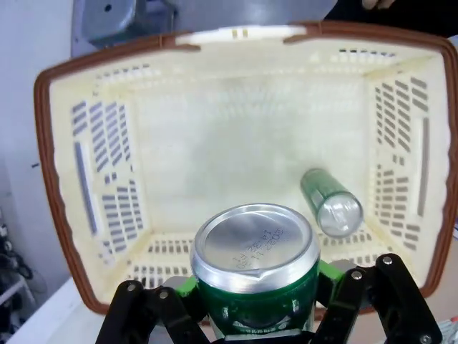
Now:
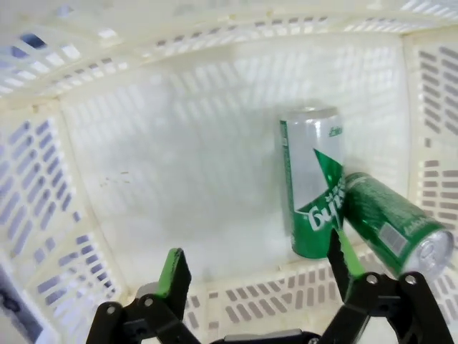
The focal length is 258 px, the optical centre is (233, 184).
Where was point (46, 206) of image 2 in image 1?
[118, 153]
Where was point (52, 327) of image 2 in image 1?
[103, 222]
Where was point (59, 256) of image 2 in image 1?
[117, 185]
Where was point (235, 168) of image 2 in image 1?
[237, 153]
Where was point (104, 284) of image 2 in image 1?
[137, 218]
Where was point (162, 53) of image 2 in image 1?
[202, 77]
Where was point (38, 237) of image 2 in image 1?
[109, 169]
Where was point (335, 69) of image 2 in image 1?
[309, 97]
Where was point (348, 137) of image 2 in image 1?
[315, 143]
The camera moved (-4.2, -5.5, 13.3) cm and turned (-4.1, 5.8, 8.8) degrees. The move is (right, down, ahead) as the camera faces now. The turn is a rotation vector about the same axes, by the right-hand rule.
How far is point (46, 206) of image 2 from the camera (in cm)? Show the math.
In image 1: (118, 153)
Lens distortion: too large to triangulate
Estimated depth ≈ 17.5 cm
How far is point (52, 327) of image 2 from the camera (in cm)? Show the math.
In image 1: (103, 222)
Lens distortion: too large to triangulate
Estimated depth ≈ 13.9 cm
